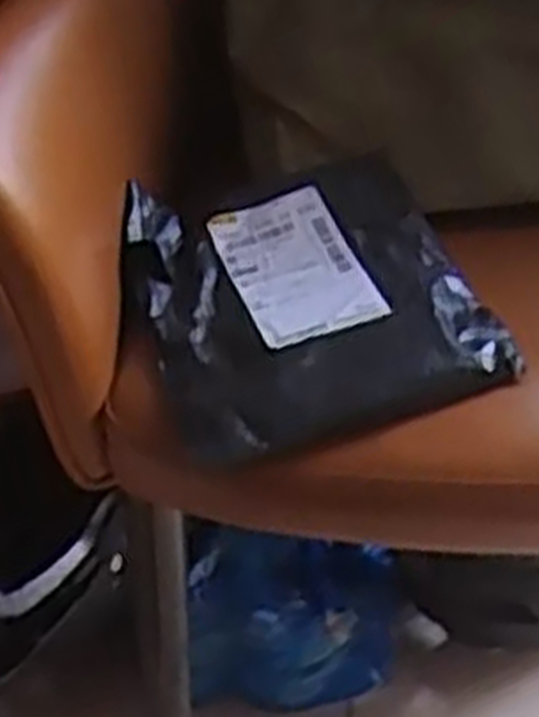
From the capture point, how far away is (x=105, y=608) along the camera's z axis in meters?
1.022

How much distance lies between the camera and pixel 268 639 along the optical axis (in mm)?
1021

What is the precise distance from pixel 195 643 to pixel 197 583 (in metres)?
0.048

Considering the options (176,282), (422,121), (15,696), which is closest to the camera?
(176,282)

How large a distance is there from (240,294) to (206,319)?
2.6 cm

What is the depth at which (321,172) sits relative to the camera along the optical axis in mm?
831

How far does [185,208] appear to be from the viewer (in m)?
0.805

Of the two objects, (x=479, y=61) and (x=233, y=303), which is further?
(x=479, y=61)

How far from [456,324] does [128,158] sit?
0.767 feet

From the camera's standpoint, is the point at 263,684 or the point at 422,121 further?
the point at 263,684

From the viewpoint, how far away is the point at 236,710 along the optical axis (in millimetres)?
1051

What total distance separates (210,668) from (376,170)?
458 millimetres

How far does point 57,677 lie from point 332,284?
0.461 m

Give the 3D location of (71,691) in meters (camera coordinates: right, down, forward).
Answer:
(-0.158, 0.266, 1.033)

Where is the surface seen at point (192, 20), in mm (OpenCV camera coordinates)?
(-51, -223, 831)

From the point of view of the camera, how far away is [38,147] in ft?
2.337

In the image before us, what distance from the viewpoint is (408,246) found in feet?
2.513

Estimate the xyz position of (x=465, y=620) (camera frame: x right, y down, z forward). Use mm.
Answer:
(157, 209, 1022)

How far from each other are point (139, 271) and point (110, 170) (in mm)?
69

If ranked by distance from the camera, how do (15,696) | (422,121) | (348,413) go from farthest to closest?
(15,696) > (422,121) > (348,413)

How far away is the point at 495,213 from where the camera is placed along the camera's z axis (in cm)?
82.8

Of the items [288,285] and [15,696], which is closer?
[288,285]

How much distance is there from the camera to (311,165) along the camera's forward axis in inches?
32.79
